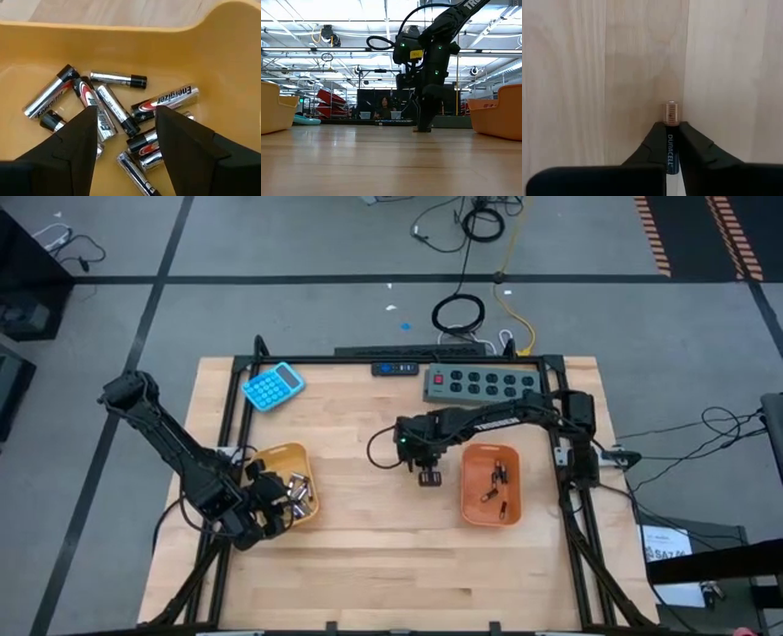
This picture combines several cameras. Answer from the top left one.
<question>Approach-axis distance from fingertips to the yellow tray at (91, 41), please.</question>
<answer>2.3 inches</answer>
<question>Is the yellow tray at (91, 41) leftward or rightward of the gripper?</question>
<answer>Left</answer>
